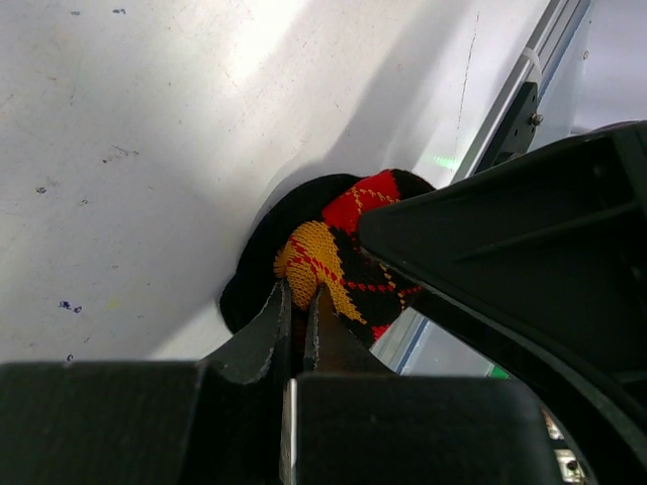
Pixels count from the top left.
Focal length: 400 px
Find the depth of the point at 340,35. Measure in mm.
154 millimetres.
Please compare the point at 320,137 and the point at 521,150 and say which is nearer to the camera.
The point at 320,137.
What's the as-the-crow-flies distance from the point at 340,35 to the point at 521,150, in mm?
280 millimetres.
